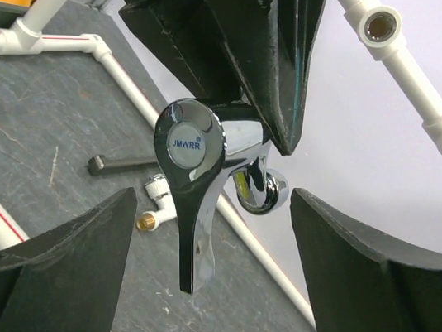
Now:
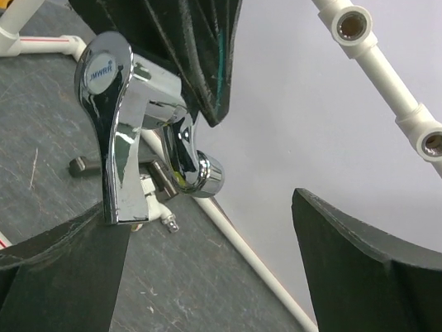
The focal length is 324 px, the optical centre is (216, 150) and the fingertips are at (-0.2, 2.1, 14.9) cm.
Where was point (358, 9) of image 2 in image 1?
[387, 9]
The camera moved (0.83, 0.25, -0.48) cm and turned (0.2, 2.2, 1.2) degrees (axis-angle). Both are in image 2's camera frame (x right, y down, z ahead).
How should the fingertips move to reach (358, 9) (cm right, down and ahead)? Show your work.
Match in image 1: (387, 9)
Lens distortion: small, but the shift is too small to rely on once the turn is undone
Depth ≈ 31.1 cm
Right of the camera ≈ 13.8 cm
Down from the camera ≈ -13.7 cm
From the fingertips = (right, down, depth) - fingertips = (13.8, -13.7, 31.1) - (-0.2, 2.1, 14.9) = (14.0, -15.8, 16.2) cm
Between the fingers? no
